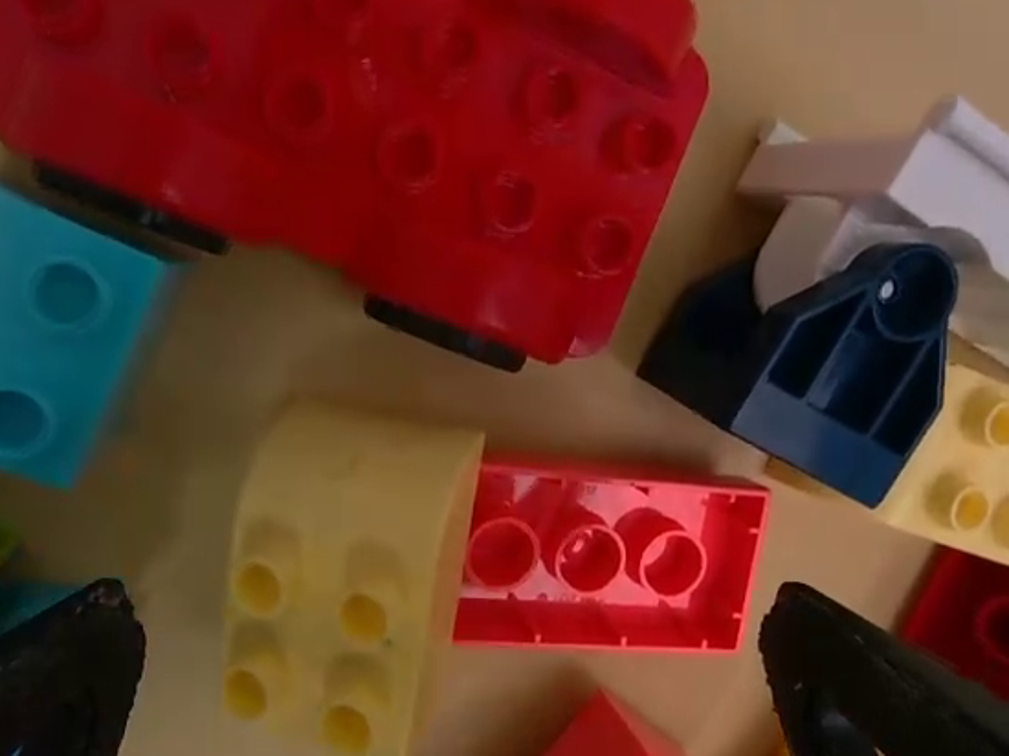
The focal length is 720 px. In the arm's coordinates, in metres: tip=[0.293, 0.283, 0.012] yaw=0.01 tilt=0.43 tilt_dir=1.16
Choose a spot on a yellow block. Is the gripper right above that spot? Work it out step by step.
Yellow block: pixel (336, 586)
Where the gripper would land: (440, 604)
Error right in the picture: about -0.014 m
Error up in the picture: about 0.002 m
Picture right, in the arm's axes = (cos(yaw), sin(yaw)) = (cos(0.01), sin(0.01)) = (1.000, 0.010)
Picture up, in the arm's axes = (-sin(yaw), cos(yaw)) = (-0.010, 1.000)
Move = error right * picture right + error up * picture up = -0.014 * (1.000, 0.010) + 0.002 * (-0.010, 1.000) = (-0.014, 0.002) m
New position = tip + move = (0.293, 0.283) + (-0.014, 0.002) = (0.279, 0.285) m
Length of the move = sqrt((-0.014)^2 + 0.002^2) = 0.014 m
Lined up (within 0.02 m)? 0.014 < 0.02, so yes
